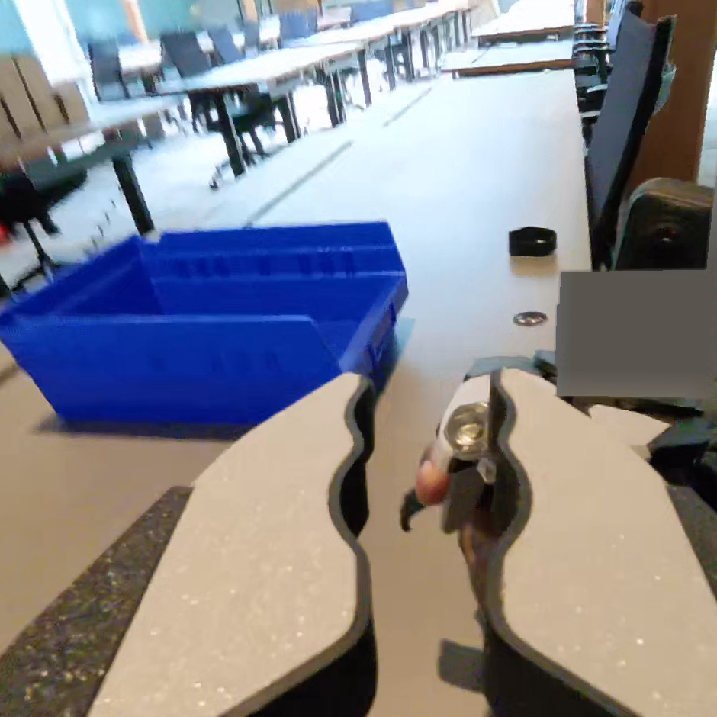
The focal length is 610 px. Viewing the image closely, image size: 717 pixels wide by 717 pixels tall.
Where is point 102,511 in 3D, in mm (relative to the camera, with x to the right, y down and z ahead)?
(-179, 113, 453)

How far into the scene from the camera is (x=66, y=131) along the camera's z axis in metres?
2.695

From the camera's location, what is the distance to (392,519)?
392 mm

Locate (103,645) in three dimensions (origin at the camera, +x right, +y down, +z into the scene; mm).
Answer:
(-29, 33, 71)

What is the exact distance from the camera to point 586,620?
0.068 metres

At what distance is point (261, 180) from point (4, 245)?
346.4cm

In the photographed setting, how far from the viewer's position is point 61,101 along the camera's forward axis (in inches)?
115.47

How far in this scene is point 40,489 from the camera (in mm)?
492

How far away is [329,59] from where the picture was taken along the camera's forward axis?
454.5cm

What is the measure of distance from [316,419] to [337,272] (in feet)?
1.786

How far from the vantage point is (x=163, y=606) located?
0.248 ft

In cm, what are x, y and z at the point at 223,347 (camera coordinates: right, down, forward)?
(-9.7, -0.3, 47.8)

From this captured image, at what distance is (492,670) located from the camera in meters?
0.071

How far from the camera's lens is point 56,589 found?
1.280ft
